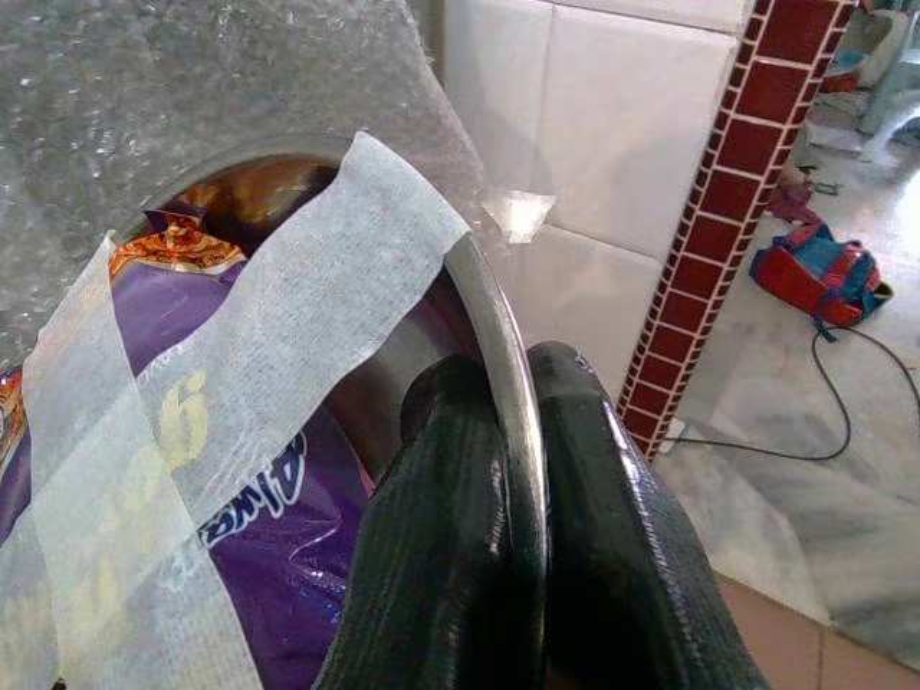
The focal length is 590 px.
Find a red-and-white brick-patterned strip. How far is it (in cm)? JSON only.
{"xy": [791, 39], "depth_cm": 47.6}
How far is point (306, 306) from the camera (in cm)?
9.6
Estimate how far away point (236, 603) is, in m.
0.093
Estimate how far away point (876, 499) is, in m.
1.001
